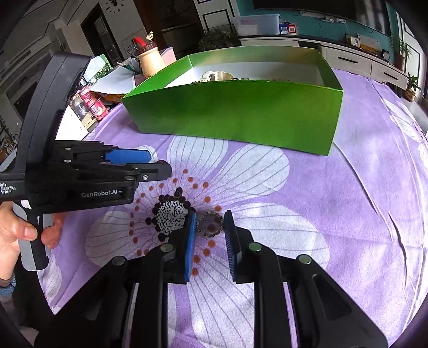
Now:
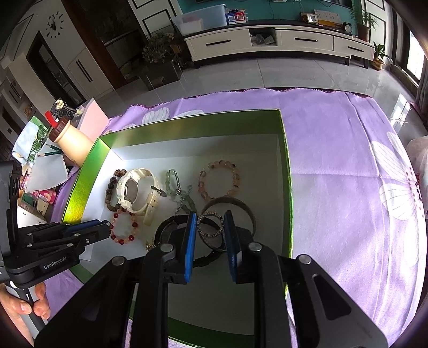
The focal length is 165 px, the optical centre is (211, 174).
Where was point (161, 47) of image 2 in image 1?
[218, 42]
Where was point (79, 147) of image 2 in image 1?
[158, 67]
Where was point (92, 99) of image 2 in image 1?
[170, 47]
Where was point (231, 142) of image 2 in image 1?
[286, 67]
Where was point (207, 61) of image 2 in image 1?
hidden
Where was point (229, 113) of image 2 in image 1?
[287, 46]
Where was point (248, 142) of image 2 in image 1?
[297, 69]
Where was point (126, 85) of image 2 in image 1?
hidden
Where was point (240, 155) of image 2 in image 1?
[291, 79]
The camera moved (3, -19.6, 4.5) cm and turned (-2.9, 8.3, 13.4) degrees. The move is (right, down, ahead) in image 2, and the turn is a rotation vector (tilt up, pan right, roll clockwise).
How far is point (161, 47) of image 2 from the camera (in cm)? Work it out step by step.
Match in image 1: (218, 42)
Lens distortion: too large to triangulate
Estimated depth ≈ 127.5 cm
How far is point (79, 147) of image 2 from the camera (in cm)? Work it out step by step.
Match in image 1: (158, 67)
Lens distortion: too large to triangulate
Estimated depth ≈ 26.5 cm
